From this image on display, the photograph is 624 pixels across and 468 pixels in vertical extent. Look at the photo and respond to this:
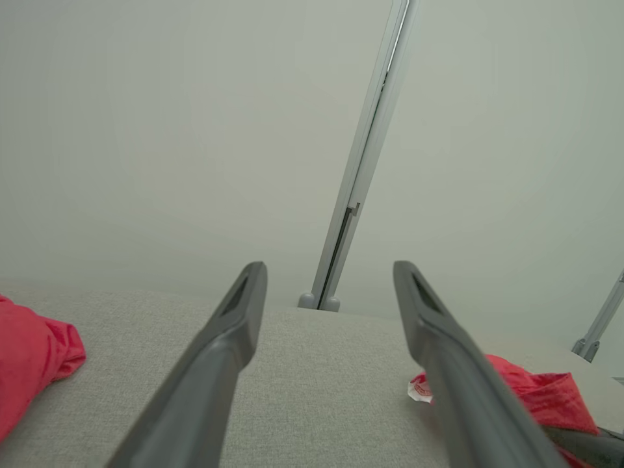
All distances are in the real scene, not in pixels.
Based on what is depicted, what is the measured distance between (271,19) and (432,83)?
368mm

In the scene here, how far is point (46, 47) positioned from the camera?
0.59 metres

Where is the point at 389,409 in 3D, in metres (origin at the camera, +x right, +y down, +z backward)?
(0.079, 0.179, -0.310)

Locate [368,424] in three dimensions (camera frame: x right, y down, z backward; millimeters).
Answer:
(54, 180, -288)

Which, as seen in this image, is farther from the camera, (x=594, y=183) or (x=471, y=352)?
(x=594, y=183)

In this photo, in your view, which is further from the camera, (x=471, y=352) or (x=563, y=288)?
(x=563, y=288)

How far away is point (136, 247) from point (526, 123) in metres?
0.98

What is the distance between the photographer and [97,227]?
27.47 inches

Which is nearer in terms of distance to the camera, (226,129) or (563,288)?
(226,129)

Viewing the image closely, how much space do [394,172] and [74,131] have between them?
666mm

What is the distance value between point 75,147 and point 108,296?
1.276 ft

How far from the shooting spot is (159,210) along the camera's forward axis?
2.323 feet

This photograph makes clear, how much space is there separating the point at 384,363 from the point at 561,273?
87.8 centimetres

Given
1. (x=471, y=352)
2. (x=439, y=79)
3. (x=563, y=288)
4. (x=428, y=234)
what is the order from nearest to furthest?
(x=471, y=352)
(x=439, y=79)
(x=428, y=234)
(x=563, y=288)

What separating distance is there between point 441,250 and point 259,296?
83.6 centimetres

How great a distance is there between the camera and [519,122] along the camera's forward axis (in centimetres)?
76.8

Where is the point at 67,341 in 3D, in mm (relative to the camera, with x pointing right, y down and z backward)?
(-202, 89, -270)

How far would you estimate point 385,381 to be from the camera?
13.88 inches

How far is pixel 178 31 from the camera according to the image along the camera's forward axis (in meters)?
0.62

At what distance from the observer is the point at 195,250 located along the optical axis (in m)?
0.75

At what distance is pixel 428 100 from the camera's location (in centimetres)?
72.4

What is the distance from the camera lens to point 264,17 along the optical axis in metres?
0.63

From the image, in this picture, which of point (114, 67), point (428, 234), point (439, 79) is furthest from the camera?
point (428, 234)
